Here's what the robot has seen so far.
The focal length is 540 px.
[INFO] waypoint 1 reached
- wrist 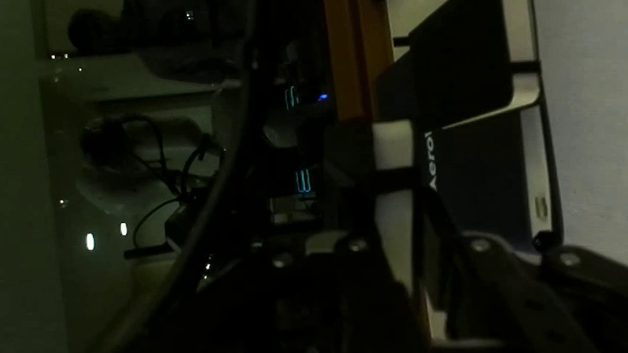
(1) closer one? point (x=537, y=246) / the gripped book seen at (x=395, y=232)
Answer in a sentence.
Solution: Depth-wise, of point (x=537, y=246) and the gripped book seen at (x=395, y=232), the nearer is the gripped book seen at (x=395, y=232).
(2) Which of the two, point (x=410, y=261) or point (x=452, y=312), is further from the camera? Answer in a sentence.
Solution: Seen from the camera, of point (x=410, y=261) and point (x=452, y=312) the further one is point (x=410, y=261).
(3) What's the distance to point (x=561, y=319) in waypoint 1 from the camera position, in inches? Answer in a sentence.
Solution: Measured from the camera, point (x=561, y=319) in waypoint 1 is 3.8 in away.
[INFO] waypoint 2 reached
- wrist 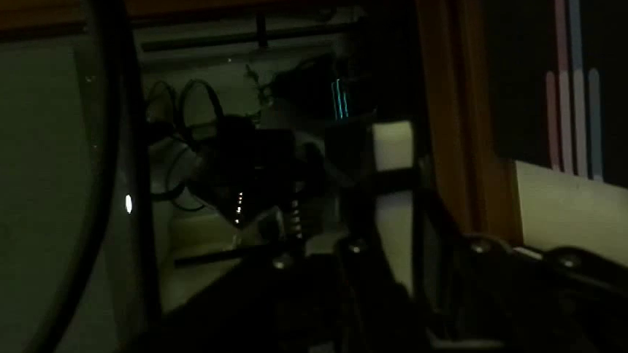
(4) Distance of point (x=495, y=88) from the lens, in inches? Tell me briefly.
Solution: Point (x=495, y=88) is at a depth of 16.0 in.
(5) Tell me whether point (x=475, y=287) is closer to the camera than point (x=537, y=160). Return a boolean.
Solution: true
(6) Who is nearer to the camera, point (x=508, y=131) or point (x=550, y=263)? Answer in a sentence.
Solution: Point (x=508, y=131) and point (x=550, y=263) differ in depth, and the closer of them is point (x=550, y=263).
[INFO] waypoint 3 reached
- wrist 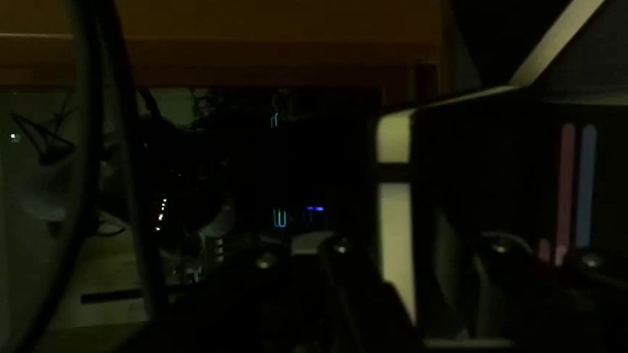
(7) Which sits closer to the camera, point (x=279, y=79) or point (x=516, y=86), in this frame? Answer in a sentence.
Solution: Of point (x=516, y=86) and point (x=279, y=79), the one nearer the lens is point (x=516, y=86).
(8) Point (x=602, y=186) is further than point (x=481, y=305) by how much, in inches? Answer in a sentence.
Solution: The depth gap between point (x=481, y=305) and the farther point (x=602, y=186) is 4.4 in.
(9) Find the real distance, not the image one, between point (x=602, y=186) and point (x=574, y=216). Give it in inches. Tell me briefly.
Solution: The 3D distance between point (x=602, y=186) and point (x=574, y=216) comes to 0.9 in.
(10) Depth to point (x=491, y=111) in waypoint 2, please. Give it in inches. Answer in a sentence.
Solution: The distance from the camera to point (x=491, y=111) in waypoint 2 is 16.5 in.
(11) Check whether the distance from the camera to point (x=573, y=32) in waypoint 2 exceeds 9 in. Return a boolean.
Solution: true
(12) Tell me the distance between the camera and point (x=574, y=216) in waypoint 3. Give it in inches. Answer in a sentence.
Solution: Point (x=574, y=216) in waypoint 3 lies at roughly 10.2 in from the camera.
